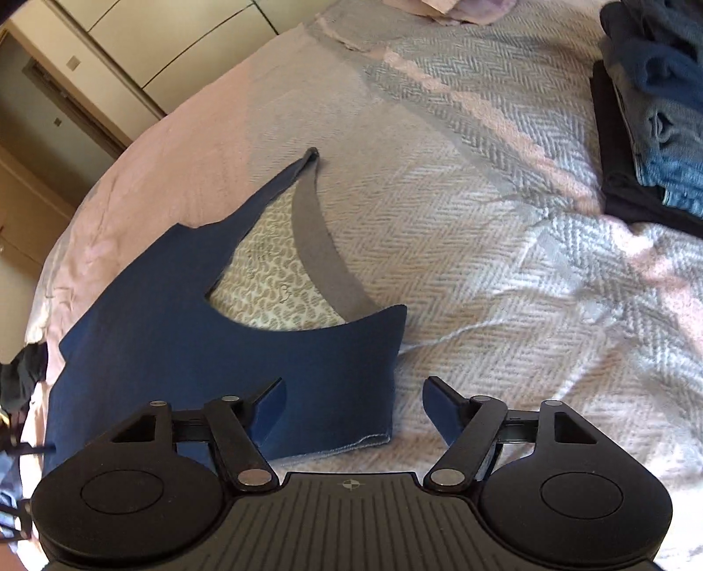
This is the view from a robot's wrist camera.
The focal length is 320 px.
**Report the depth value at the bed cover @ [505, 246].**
19.5 cm

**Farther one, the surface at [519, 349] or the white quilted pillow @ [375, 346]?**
not visible

